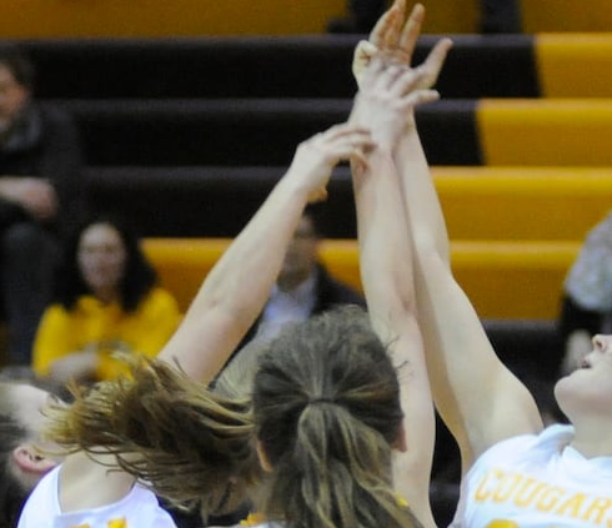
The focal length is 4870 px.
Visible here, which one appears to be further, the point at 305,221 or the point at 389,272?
the point at 305,221

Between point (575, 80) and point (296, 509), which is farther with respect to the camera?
point (575, 80)

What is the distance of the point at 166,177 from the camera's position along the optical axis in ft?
54.0

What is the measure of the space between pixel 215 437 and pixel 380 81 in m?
1.96

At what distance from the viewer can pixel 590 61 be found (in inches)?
647

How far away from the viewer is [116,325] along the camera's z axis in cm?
1457

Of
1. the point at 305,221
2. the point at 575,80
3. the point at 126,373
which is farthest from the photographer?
the point at 575,80

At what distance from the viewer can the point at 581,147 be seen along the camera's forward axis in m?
16.0

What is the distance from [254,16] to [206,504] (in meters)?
11.4

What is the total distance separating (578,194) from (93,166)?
234 cm

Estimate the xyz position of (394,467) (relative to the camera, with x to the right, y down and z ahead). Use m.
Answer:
(0.11, 0.26, 6.29)

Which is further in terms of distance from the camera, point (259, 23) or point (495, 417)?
point (259, 23)

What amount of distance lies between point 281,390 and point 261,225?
6.39ft

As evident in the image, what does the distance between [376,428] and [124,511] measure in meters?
1.41

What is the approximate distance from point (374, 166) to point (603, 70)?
8.59 metres

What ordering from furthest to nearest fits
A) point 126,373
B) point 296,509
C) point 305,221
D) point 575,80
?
point 575,80, point 305,221, point 126,373, point 296,509

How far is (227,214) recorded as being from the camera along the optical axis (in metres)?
16.3

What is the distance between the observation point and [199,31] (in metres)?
18.0

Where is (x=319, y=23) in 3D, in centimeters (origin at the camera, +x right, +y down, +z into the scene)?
(5, -87, 1761)

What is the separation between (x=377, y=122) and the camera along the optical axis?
26.4 feet

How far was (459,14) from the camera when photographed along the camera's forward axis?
55.7 feet

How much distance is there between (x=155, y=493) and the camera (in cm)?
693

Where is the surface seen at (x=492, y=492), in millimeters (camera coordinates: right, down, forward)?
(284, 347, 7389)
